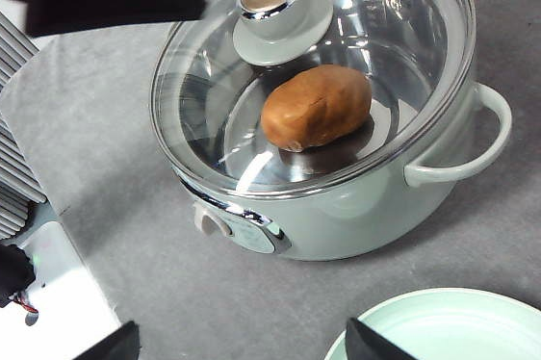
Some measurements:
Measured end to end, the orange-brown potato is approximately 3.7 inches.
